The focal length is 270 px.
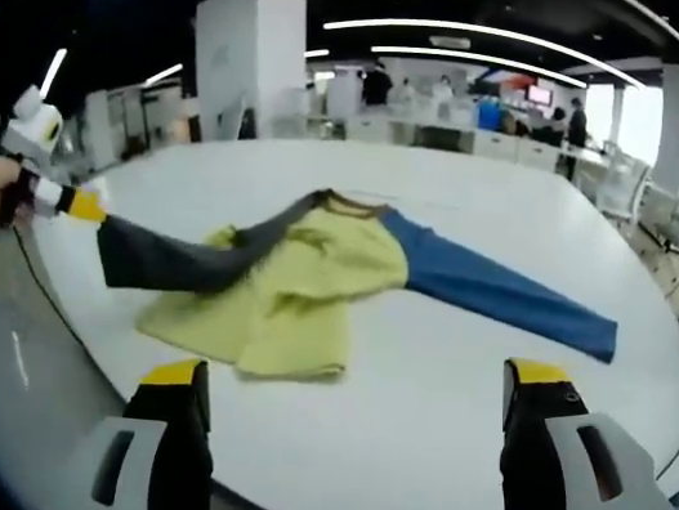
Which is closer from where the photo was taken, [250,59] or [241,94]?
[250,59]

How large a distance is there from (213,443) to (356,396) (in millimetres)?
131

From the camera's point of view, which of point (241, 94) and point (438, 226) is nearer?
point (438, 226)

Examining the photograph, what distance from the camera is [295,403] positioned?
20.6 cm

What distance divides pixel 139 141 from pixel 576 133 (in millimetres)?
9063

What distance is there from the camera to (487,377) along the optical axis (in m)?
0.212

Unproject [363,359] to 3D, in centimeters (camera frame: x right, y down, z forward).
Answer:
(2.2, 10.0, 24.5)

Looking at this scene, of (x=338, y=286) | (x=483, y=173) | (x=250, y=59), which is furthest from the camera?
(x=250, y=59)

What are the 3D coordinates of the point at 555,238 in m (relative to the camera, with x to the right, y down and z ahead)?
(0.427, -0.027, 0.418)

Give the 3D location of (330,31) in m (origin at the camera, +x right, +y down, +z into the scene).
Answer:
(-0.279, -4.858, 4.501)

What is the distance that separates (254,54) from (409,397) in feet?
10.384

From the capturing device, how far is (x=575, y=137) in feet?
9.196

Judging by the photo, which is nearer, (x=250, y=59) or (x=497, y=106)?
(x=497, y=106)

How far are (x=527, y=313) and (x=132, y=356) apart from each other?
1.533 ft

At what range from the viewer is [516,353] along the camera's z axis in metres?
0.228

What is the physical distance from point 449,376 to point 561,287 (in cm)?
24.4

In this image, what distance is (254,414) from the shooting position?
196mm

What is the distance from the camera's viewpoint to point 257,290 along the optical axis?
12.97 inches

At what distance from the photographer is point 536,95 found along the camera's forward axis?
3338 millimetres

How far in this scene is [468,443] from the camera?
161 mm

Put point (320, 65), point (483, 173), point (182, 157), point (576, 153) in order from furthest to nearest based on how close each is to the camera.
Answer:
point (320, 65) → point (576, 153) → point (182, 157) → point (483, 173)

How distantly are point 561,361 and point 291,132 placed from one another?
10.628 ft

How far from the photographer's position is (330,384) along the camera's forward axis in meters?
0.223
